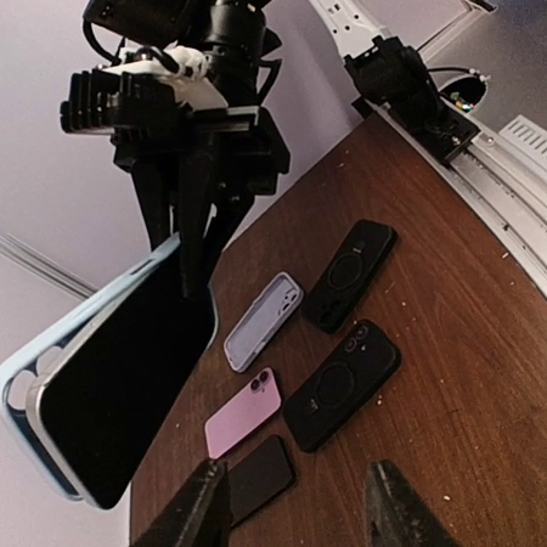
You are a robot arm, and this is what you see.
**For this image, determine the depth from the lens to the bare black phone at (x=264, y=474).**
I'd estimate 42.8 cm.

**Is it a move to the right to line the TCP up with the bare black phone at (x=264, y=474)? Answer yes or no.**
No.

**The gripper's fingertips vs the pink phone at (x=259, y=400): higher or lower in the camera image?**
In the camera image, the gripper's fingertips appear lower than the pink phone at (x=259, y=400).

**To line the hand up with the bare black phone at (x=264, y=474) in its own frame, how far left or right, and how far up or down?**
It's 3.7 cm left and 30.6 cm down.

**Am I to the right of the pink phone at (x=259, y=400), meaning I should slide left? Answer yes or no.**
Yes.

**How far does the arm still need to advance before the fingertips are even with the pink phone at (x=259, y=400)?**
Approximately 32.3 cm.

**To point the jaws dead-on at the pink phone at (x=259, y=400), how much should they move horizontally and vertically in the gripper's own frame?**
Move 4.7 cm left and 27.3 cm down.

